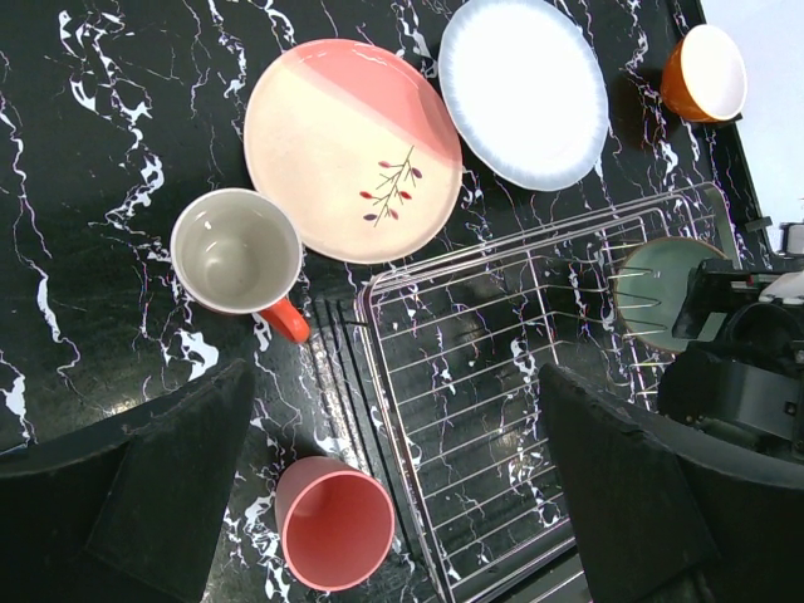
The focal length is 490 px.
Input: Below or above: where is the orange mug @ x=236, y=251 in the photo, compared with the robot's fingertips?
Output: above
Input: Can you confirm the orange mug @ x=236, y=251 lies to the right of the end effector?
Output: nope
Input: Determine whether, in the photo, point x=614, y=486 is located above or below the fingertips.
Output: below
